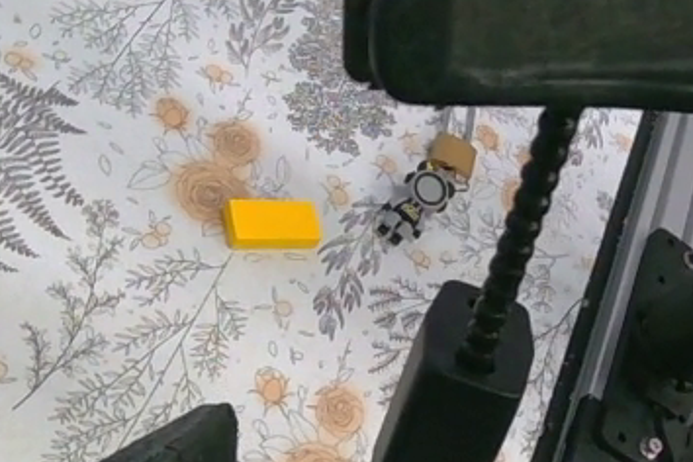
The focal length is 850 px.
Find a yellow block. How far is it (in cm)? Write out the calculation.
Position in the image: (267, 224)
Edges: (226, 225), (320, 225)
Apparent span = 320 − 226 = 94 px
Real span ≈ 5.2 cm
Depth = focal length × real span / apparent span = 850 × 5.2 / 94 = 47.0 cm
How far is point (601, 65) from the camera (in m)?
0.100
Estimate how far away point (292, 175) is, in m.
0.504
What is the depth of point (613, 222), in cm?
62.8
